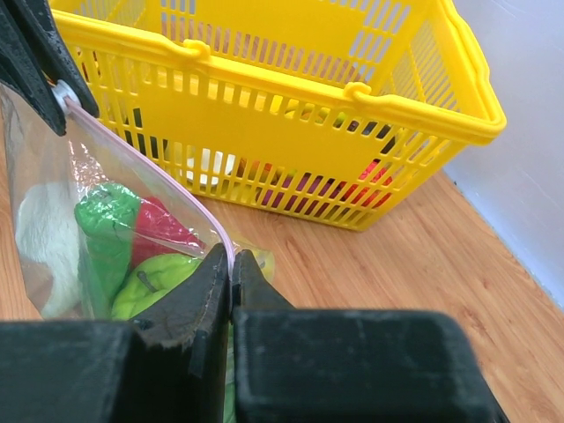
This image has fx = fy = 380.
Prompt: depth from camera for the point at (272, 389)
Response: Looks like 3.0cm.

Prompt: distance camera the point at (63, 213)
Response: Its depth is about 22.0cm.

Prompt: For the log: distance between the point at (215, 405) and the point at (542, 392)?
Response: I'd say 56.2cm.

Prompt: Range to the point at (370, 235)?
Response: Roughly 56.8cm.

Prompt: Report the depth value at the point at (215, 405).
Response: Roughly 8.1cm.

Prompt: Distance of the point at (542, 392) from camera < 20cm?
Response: No.

